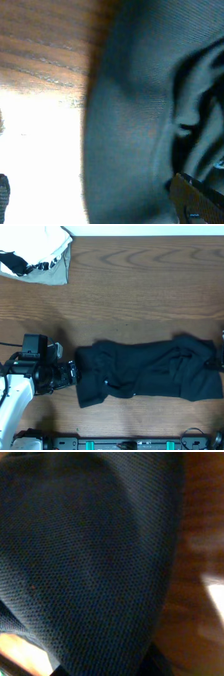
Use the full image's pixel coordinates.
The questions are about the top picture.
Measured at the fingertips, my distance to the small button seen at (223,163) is 14 centimetres.
